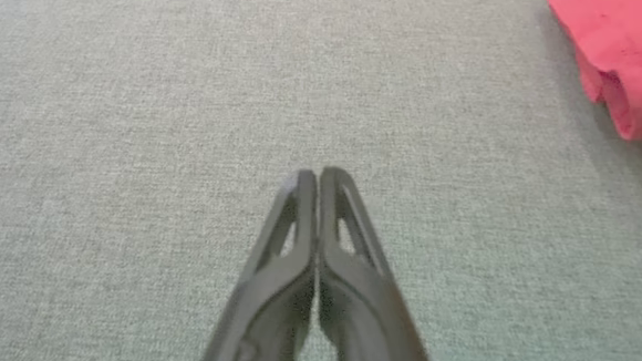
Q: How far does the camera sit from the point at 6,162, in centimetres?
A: 20.9 cm, roughly.
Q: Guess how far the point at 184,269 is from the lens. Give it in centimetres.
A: I'd say 18.0 cm.
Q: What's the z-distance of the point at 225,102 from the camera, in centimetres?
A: Estimated at 23.6 cm.
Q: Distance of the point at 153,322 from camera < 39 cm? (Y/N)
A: Y
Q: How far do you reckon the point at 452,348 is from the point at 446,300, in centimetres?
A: About 1.5 cm apart.
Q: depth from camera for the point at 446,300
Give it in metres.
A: About 0.176 m.
